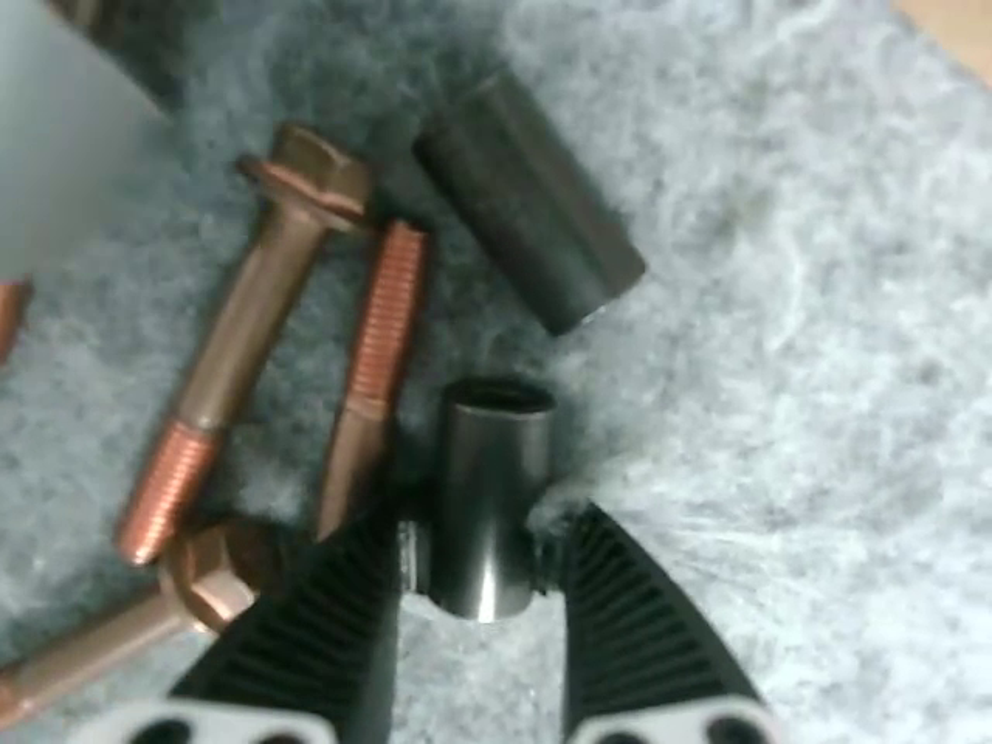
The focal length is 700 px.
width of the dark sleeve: 1.7 centimetres
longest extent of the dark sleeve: 3.8 centimetres
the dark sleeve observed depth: 10.3 centimetres
